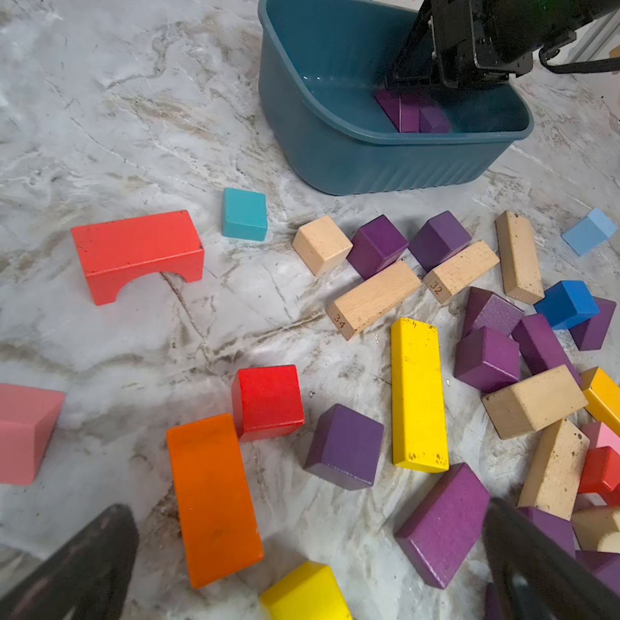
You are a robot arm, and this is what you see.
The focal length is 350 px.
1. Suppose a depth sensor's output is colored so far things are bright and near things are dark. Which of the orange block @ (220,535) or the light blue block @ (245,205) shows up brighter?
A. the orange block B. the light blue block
B
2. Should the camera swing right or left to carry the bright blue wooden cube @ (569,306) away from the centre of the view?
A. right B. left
B
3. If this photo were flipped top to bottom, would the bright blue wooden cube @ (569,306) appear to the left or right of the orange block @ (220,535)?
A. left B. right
B
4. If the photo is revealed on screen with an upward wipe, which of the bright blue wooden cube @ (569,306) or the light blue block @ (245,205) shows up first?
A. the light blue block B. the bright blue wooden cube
B
